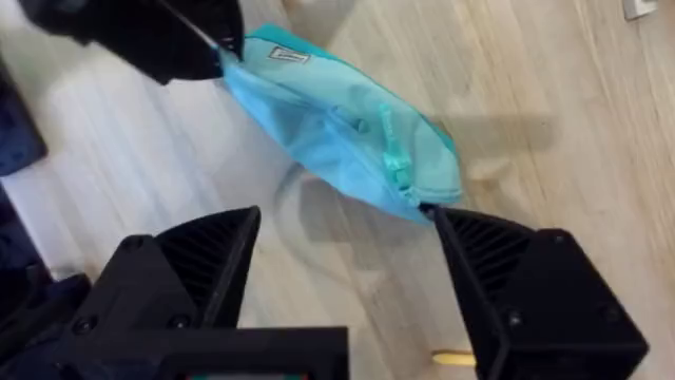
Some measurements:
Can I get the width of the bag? 3.5 inches
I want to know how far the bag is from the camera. 11.3 inches
